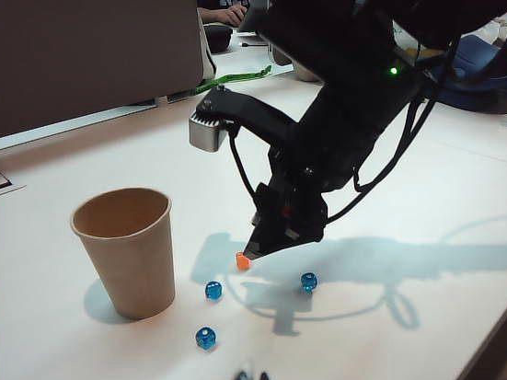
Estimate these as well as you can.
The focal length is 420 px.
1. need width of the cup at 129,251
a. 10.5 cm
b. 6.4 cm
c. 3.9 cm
b
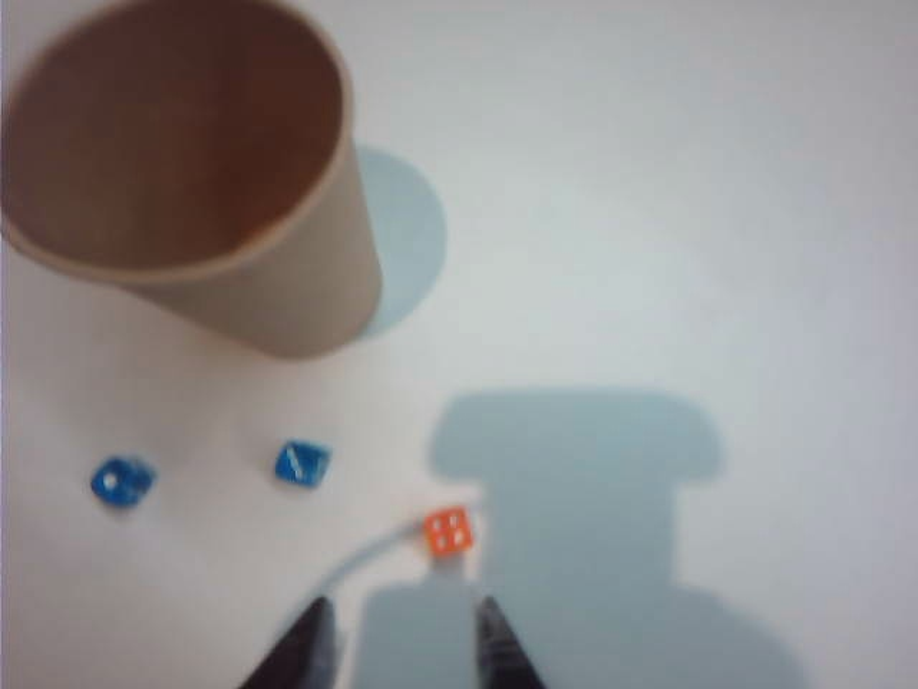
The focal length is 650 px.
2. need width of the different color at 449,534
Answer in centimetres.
1.3 cm
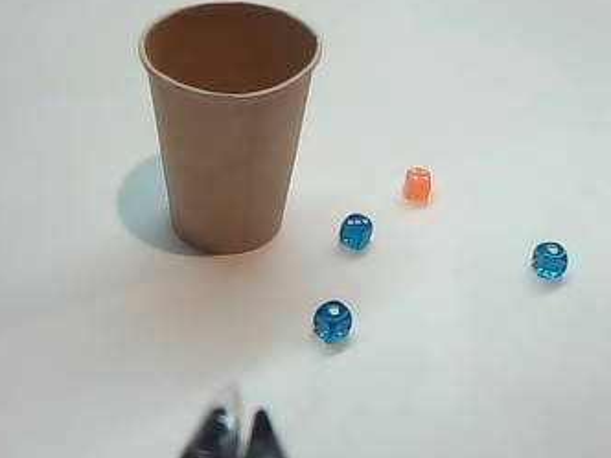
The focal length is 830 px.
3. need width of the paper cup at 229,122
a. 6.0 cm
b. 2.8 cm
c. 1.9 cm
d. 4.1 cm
a
